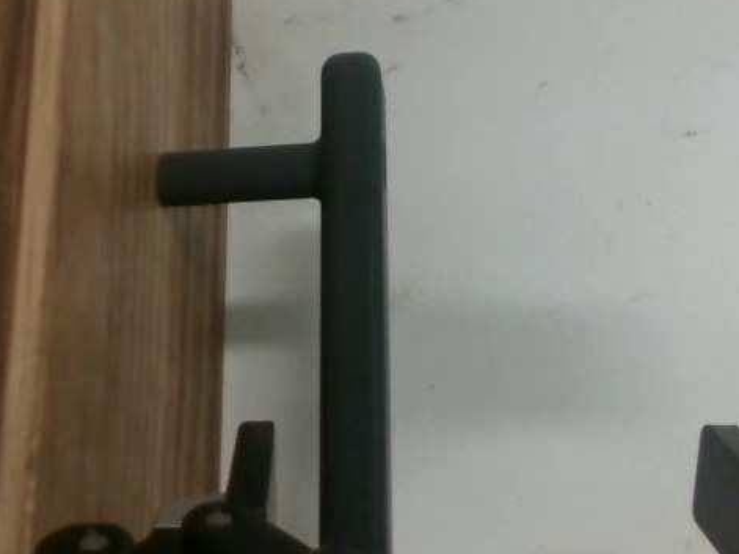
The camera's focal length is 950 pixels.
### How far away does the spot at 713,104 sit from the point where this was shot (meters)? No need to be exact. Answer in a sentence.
The distance between the lens and the spot at 713,104 is 0.28 meters.

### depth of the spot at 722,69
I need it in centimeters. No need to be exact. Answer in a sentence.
In camera coordinates, the spot at 722,69 has a depth of 28 centimeters.

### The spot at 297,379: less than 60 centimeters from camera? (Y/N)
Y

